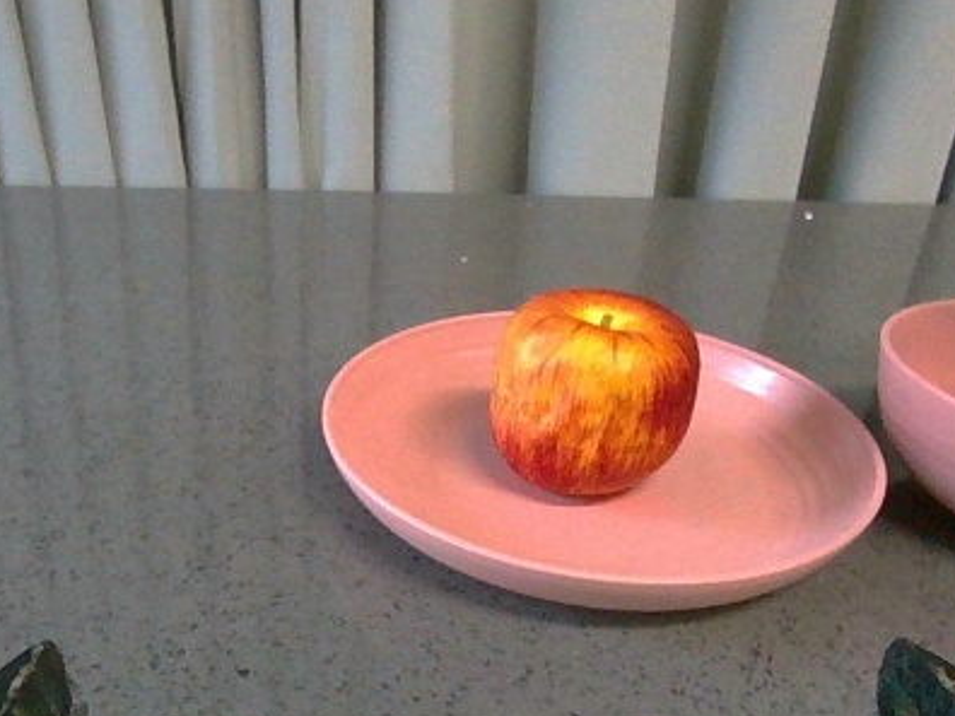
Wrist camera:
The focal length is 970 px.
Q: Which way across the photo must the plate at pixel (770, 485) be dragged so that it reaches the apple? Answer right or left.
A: Left.
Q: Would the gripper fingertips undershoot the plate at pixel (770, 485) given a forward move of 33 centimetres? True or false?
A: False.
